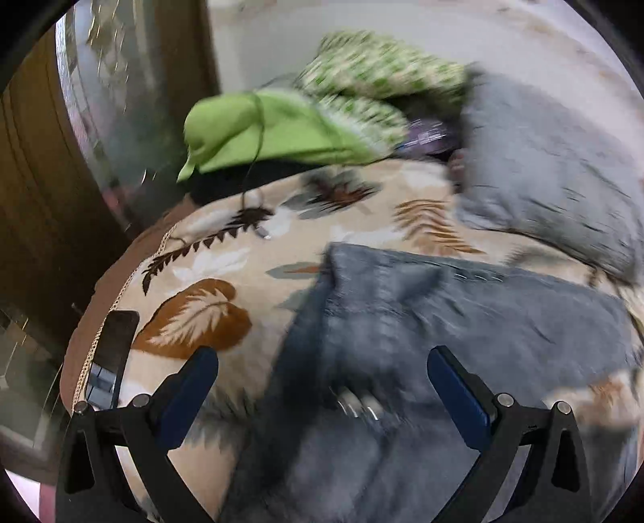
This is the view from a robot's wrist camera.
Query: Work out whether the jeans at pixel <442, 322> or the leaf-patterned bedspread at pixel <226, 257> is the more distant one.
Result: The leaf-patterned bedspread.
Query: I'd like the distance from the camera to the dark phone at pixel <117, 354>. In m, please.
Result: About 0.228 m.
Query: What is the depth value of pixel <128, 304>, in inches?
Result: About 10.9 in.
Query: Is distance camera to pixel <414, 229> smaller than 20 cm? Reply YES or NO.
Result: NO.
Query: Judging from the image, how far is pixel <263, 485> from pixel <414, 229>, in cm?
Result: About 36.0 cm.
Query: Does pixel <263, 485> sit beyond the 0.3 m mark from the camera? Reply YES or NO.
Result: NO.
